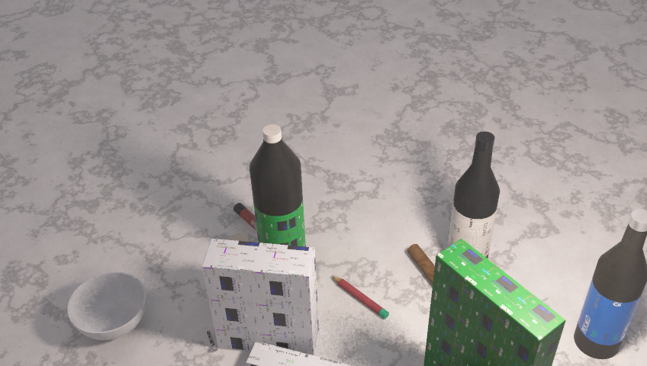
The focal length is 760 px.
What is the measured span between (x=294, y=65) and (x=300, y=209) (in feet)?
2.249

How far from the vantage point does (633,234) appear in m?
1.109

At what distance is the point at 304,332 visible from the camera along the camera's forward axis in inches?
48.92

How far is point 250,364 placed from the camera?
124.7cm

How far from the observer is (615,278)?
1.152 m

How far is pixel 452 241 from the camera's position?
4.546 feet

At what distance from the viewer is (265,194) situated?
129.2cm

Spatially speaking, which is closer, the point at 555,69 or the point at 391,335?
the point at 391,335

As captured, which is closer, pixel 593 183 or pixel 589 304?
pixel 589 304

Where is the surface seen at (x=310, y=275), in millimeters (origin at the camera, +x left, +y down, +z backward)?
(19, 142, -1169)

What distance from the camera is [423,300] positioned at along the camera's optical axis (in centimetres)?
137.5

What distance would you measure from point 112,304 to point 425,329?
0.561 meters

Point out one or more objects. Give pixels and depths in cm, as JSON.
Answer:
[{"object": "marker", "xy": [362, 297], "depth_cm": 136.7}, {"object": "battery", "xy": [246, 214], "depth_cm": 152.0}, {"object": "bottle", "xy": [476, 199], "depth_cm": 128.7}, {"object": "box", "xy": [262, 294], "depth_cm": 119.2}]

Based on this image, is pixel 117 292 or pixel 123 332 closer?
pixel 123 332

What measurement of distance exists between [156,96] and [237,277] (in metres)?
0.816

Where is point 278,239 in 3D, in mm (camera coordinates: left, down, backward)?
(80, 101, -1364)

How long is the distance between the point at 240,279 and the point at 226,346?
188 millimetres

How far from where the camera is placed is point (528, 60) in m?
1.926
